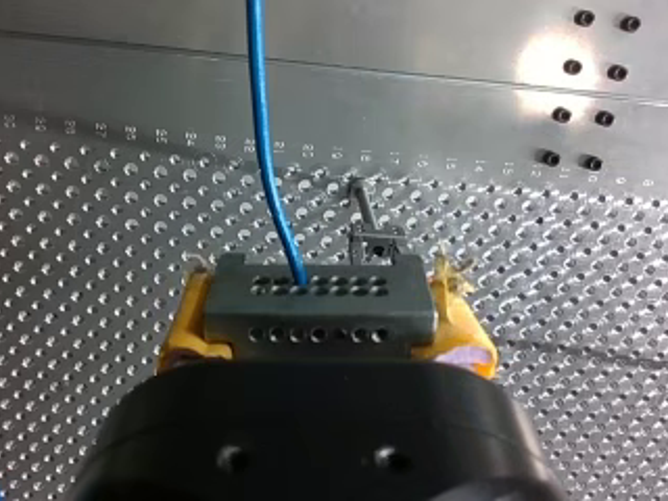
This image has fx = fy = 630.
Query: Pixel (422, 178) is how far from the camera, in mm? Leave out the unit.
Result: 463
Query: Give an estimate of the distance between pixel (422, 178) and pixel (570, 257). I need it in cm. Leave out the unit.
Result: 13.2
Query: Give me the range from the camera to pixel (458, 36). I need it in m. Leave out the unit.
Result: 0.430
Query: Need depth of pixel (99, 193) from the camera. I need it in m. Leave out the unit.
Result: 0.462
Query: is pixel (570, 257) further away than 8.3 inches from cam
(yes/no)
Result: Yes.
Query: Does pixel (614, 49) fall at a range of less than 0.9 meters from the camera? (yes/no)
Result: Yes.
